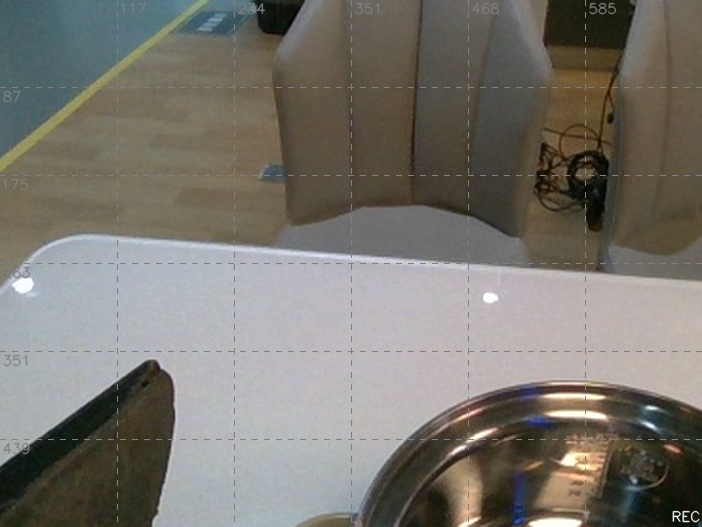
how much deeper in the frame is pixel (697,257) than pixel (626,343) How much farther pixel (697,257) is than pixel (626,343) from the camera: 0.63m.
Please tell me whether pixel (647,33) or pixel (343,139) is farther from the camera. Of pixel (647,33) and pixel (343,139), the camera is farther from pixel (343,139).
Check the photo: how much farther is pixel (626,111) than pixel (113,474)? Taking pixel (113,474) as the reference, pixel (626,111) is farther away by 1.15m.
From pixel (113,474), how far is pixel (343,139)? Taking depth into account, pixel (113,474) and pixel (343,139) are 1.36m apart.
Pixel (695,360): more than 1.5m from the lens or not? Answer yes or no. no
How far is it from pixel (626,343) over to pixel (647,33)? A string stretched from pixel (626,343) to pixel (647,33) would measure 0.76m.
